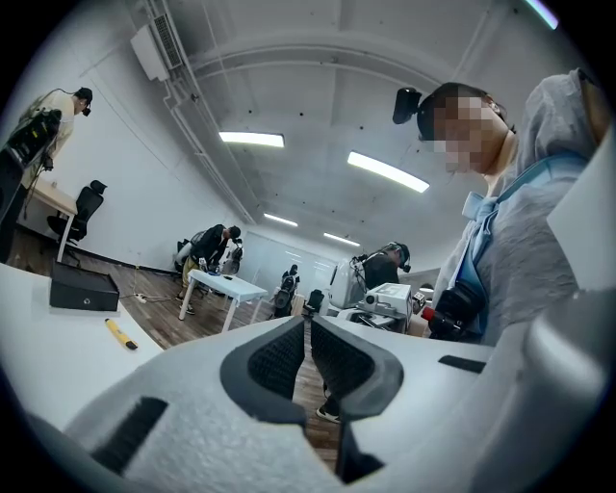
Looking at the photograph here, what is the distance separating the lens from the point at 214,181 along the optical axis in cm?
349.6

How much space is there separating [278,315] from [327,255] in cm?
283.5

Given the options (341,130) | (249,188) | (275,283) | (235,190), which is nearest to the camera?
(341,130)

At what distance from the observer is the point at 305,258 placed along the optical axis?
5.46 metres

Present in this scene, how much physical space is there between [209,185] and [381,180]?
4285 millimetres

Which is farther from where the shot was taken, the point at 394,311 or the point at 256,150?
the point at 256,150

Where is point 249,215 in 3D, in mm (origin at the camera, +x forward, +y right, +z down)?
(4962, -2042, -1047)

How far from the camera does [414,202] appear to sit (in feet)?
9.26

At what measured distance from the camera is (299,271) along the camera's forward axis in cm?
529.9

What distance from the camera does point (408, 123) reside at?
1507mm

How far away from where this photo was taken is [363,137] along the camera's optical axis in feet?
6.70

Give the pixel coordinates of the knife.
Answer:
(121, 333)

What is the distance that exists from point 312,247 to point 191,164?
15.142 feet

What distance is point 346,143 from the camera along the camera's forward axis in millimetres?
2290

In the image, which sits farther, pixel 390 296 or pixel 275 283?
pixel 275 283

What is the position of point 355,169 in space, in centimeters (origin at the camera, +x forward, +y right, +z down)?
(276.7, 101.8, -155.8)

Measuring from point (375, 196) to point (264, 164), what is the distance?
117.25 inches

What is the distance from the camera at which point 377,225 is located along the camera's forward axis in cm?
427.4
